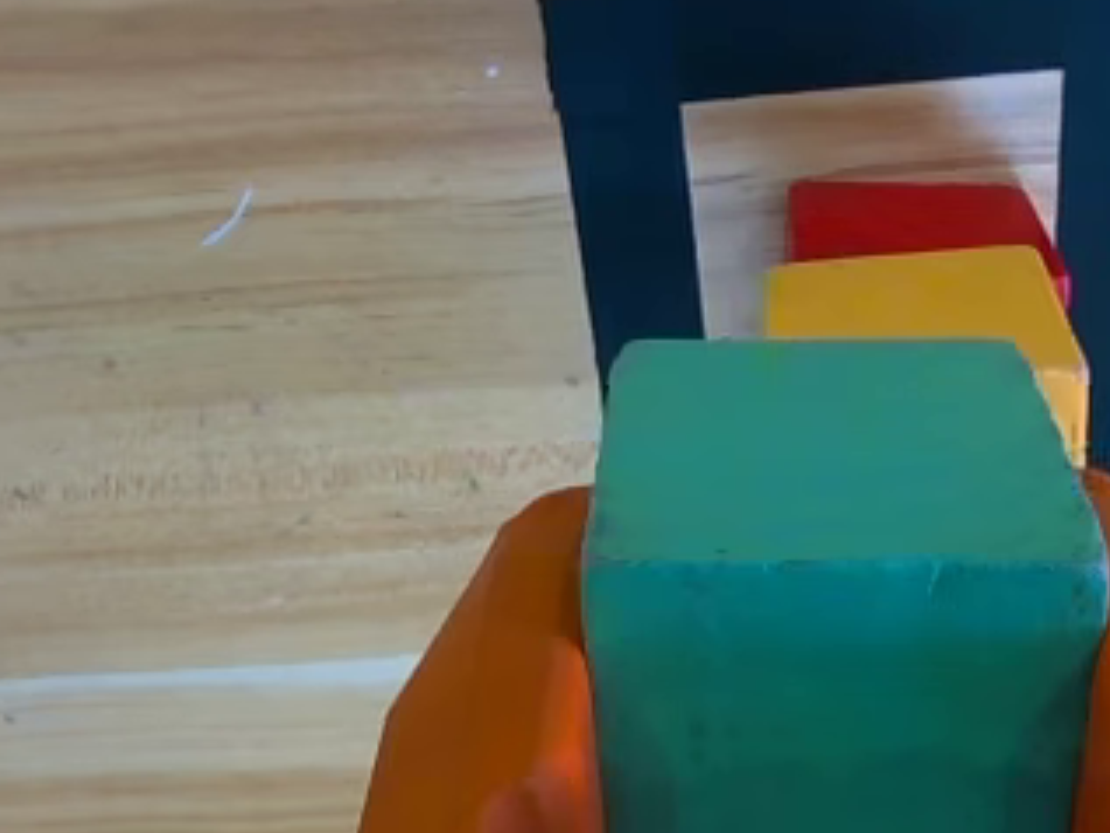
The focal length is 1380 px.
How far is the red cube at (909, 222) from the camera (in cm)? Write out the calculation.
True size ≈ 4.3 cm
Edge pixels: (791, 203), (1053, 247)
Size in pixels = √((1053 - 791)² + (247 - 203)²) = 266 px
Depth = focal length × true size / size in pixels = 1380 × 4.3 / 266 = 22.3 cm
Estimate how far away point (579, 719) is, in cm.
10.8
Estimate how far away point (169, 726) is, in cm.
29.2
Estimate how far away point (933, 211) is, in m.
0.223
